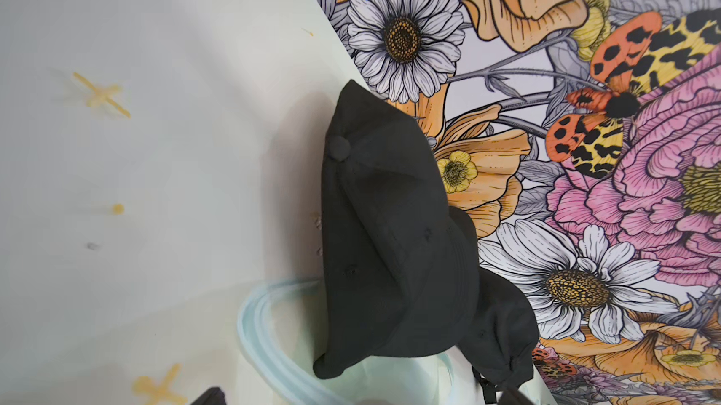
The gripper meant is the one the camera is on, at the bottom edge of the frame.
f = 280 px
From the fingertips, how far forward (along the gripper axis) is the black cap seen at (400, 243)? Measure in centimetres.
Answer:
9
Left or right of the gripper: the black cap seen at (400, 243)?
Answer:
right
